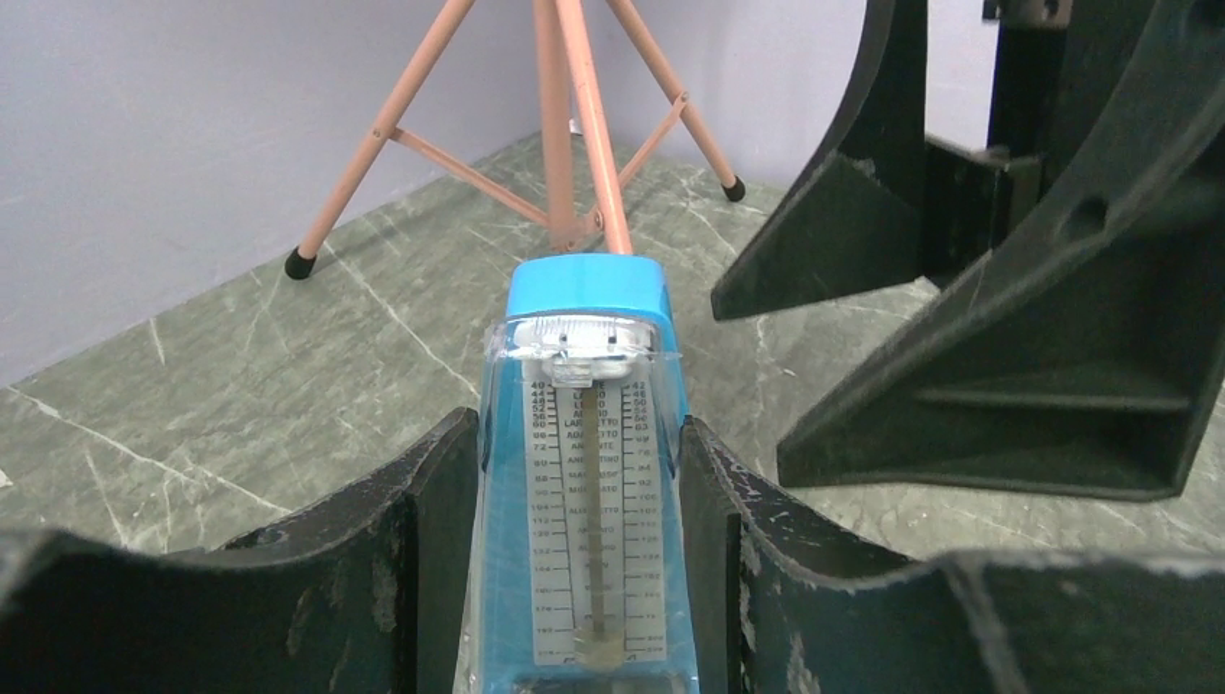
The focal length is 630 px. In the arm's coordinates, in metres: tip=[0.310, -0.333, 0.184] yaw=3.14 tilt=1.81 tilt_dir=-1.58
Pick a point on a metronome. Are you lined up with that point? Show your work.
Metronome: at (587, 434)
Spot straight below the gripper: (585, 424)
Error right in the image ≈ 0.001 m
Error up in the image ≈ -0.011 m
Image right, in the arm's axes = (cos(yaw), sin(yaw)) = (cos(3.14), sin(3.14)) = (-1.000, 0.002)
Image up, in the arm's axes = (-sin(yaw), cos(yaw)) = (-0.002, -1.000)
Move = error right × image right + error up × image up = 0.001 × (-1.000, 0.002) + (-0.011) × (-0.002, -1.000) = (-0.001, 0.011) m
New position = tip + move = (0.310, -0.333) + (-0.001, 0.011) = (0.309, -0.322) m
Distance to move = √((-0.001)² + 0.011²) = 0.011 m
Lined up (within 0.02 m)? 0.011 < 0.02, so yes
